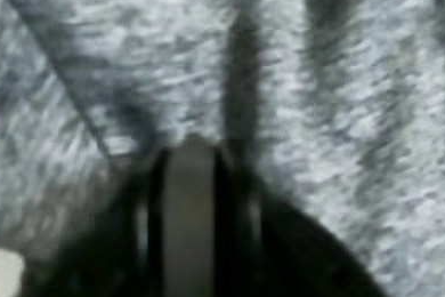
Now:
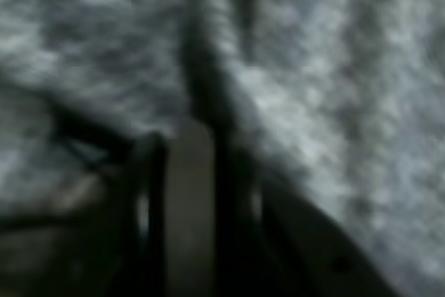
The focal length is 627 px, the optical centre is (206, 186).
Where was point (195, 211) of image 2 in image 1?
moved
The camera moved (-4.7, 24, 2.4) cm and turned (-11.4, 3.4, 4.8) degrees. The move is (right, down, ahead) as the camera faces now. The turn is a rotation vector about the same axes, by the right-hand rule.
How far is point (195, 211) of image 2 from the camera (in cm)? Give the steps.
Match in image 1: it moved, so can't triangulate
Depth by eye ≈ 9.5 cm
